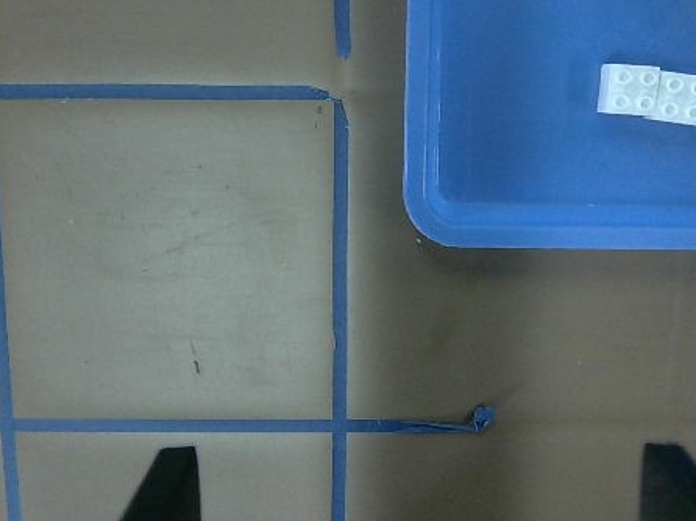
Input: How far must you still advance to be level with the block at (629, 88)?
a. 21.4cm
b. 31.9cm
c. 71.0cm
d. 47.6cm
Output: b
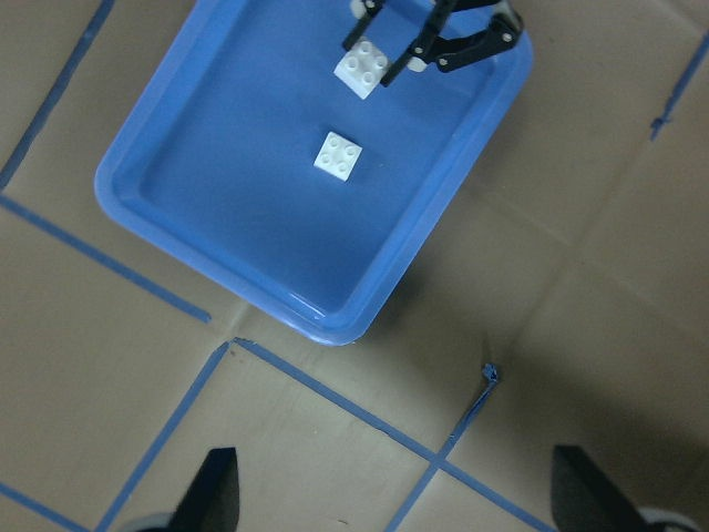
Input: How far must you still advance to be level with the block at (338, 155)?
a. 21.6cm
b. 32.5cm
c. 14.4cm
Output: b
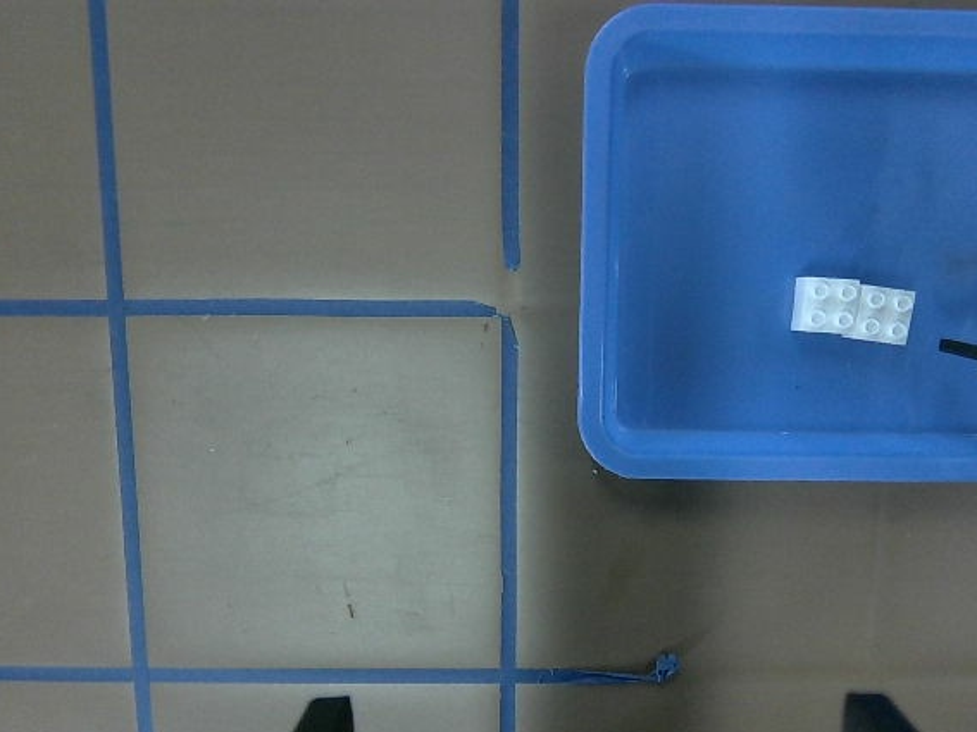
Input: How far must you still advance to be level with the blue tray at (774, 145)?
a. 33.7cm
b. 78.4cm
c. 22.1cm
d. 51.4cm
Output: a
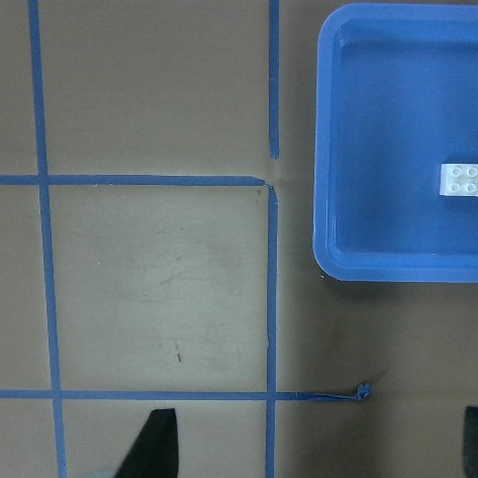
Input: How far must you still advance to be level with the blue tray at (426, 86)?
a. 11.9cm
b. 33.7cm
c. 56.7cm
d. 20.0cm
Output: b
